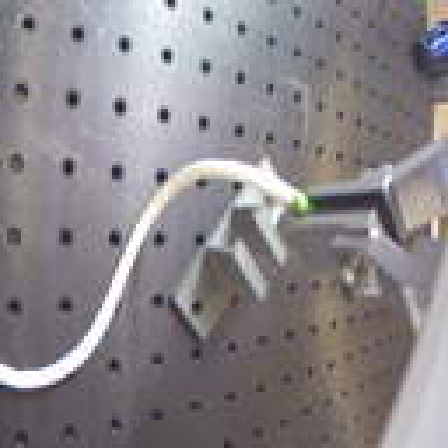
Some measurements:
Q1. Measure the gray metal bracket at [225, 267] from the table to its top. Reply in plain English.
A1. It stands 30 millimeters high.

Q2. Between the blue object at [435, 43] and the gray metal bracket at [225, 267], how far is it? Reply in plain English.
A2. Best guess: 321 millimeters.

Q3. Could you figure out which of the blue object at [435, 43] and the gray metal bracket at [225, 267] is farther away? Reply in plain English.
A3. The blue object, by depth.

